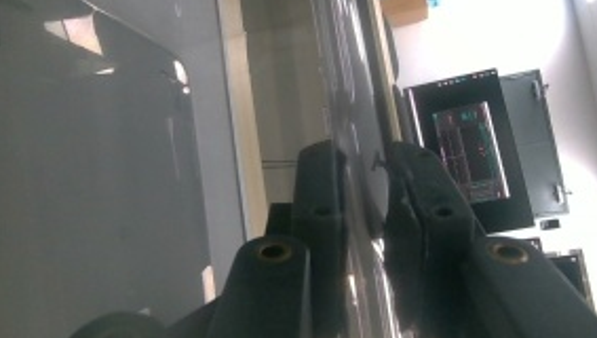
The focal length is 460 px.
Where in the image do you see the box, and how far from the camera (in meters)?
[70, 161], 0.198 meters

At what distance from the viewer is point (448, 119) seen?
1.71m

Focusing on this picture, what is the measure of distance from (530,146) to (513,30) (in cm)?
104.9

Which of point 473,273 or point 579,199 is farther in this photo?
point 579,199

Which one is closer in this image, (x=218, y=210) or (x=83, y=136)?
(x=83, y=136)

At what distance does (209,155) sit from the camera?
0.32 metres

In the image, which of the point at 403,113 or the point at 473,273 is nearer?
the point at 473,273

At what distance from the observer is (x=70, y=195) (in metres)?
0.20

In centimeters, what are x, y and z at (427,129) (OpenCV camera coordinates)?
(49.6, -15.0, 173.2)

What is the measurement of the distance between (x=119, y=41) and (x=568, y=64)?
14.527 feet

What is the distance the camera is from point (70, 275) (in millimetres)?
188

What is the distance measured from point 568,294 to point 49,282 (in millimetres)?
176

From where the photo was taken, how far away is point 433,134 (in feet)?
5.65

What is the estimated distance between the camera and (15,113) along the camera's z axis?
17.6cm

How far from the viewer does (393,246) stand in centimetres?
8.7

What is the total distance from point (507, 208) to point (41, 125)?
65.58 inches

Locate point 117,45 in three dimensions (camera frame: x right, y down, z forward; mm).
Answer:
(-94, -65, 242)

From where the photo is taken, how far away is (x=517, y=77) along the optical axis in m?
3.94
